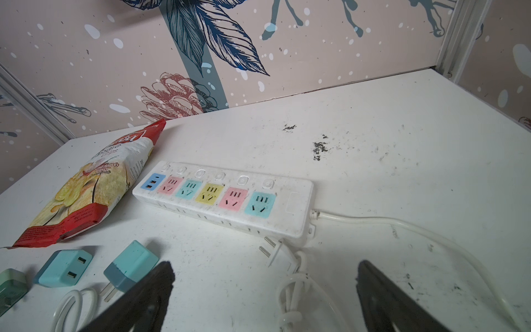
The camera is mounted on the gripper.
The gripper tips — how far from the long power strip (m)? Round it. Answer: 0.18 m.
